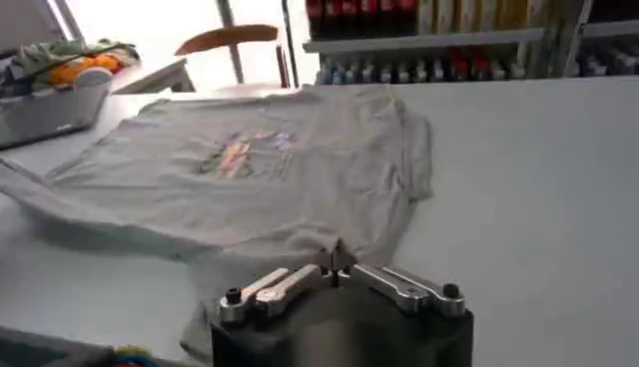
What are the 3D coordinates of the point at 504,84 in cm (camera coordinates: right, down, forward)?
(34.3, -19.9, 62.0)

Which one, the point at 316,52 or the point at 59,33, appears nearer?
the point at 316,52

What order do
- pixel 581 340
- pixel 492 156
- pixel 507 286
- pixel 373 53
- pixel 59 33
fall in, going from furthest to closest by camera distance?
pixel 59 33 > pixel 373 53 > pixel 492 156 > pixel 507 286 > pixel 581 340

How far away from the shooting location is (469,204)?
0.356 metres

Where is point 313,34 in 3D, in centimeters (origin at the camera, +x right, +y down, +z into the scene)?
(-4.3, -65.1, 138.0)

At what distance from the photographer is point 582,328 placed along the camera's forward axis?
23.5 cm

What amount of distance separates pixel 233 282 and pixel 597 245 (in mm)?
332

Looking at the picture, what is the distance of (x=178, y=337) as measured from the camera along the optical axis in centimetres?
26.8

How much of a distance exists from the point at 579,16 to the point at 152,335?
54.53 inches

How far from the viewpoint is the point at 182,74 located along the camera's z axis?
1.186 meters

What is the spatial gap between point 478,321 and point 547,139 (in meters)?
0.323

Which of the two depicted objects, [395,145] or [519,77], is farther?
[519,77]

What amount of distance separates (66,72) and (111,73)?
0.121 m

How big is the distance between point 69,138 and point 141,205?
37.2 centimetres

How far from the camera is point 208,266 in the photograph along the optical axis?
32.4 cm

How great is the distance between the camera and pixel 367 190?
0.393 meters

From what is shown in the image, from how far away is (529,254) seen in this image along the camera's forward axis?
293 mm

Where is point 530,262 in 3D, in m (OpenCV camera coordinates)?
(0.181, 0.064, 0.286)

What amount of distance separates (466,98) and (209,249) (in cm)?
50.1

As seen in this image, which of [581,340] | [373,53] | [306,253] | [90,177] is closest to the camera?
[581,340]

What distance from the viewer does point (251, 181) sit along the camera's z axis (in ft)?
1.436

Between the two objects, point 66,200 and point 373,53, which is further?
point 373,53

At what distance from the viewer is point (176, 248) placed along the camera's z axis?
1.148 ft
